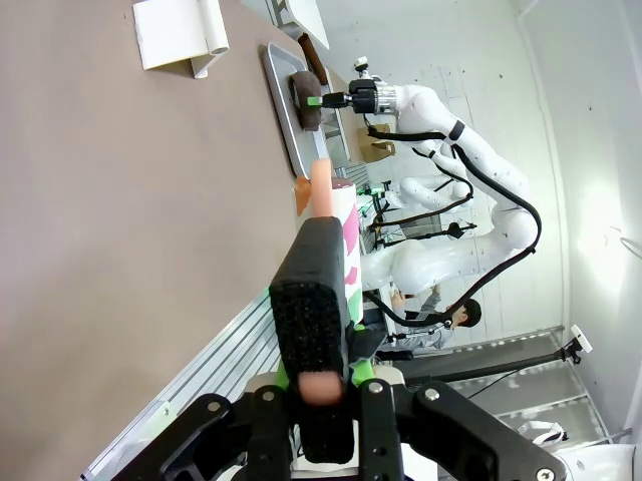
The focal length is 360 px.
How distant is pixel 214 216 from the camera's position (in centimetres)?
48.9

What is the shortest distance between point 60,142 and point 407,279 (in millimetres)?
916

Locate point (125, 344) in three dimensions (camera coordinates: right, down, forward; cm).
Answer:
(-19.3, 8.1, 30.4)

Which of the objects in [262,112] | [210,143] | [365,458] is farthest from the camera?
[262,112]

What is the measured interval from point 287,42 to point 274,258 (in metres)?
0.72

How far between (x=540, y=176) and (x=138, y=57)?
4.25 metres

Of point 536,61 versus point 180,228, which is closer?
point 180,228

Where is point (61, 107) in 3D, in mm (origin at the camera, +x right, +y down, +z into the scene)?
(-247, -141, 252)

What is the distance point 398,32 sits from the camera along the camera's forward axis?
349.1cm

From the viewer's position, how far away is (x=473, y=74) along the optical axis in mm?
3450

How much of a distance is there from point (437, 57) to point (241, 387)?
4.09 metres

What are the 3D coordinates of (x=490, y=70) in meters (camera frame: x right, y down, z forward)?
(1.802, -2.092, 3.378)

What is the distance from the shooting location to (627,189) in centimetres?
205.5

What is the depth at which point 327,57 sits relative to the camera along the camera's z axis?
148.98 inches

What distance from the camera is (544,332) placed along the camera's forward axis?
164.44 inches

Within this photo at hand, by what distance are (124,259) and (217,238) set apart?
17.7 cm

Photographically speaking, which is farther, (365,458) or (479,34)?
(479,34)

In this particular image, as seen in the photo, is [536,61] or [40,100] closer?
[40,100]

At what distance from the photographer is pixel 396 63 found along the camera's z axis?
3.63 m

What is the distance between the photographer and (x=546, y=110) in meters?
3.28

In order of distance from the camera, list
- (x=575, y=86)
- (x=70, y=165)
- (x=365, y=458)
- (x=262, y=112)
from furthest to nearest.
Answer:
(x=575, y=86)
(x=262, y=112)
(x=70, y=165)
(x=365, y=458)

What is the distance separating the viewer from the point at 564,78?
2.61m

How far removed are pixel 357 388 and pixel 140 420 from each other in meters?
0.29
